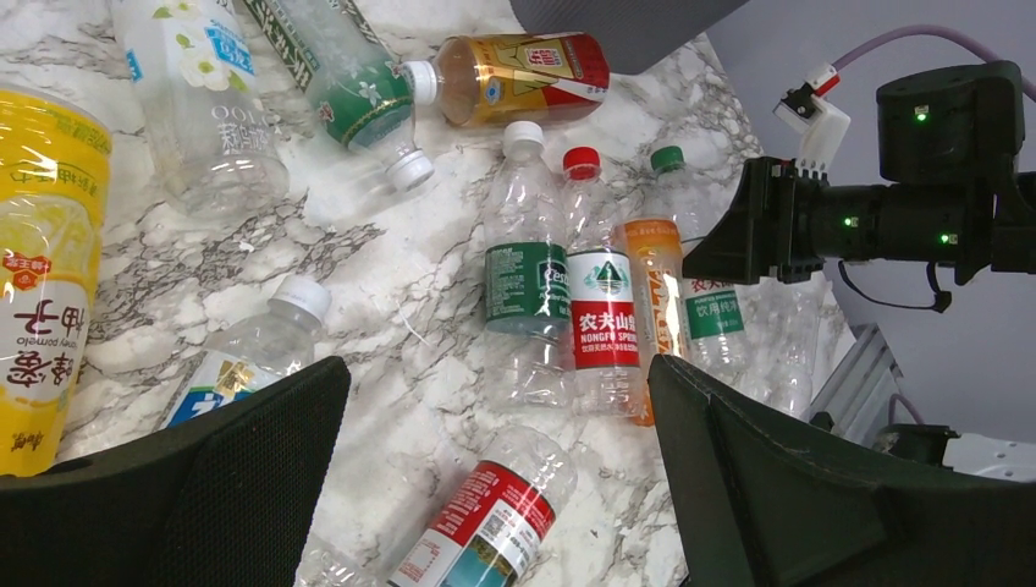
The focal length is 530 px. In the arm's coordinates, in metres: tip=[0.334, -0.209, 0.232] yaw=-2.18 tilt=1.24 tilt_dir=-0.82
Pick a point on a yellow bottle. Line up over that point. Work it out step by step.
Yellow bottle: at (55, 141)
Going straight down, the gripper lands at: (319, 422)
Offset right in the picture ≈ -0.140 m
Offset up in the picture ≈ 0.110 m
Picture right, in the arm's axes = (cos(yaw), sin(yaw)) = (cos(-2.18), sin(-2.18)) = (-0.572, -0.820)
Picture up, in the arm's axes = (-sin(yaw), cos(yaw)) = (0.820, -0.572)
Move = offset right × picture right + offset up × picture up = -0.140 × (-0.572, -0.820) + 0.110 × (0.820, -0.572) = (0.170, 0.052) m
New position = tip + move = (0.334, -0.209) + (0.170, 0.052) = (0.504, -0.157) m
Length of the move = √(0.170² + 0.052²) = 0.178 m
Lined up before the move (within 0.02 m)? 0.178 ≥ 0.02, so no
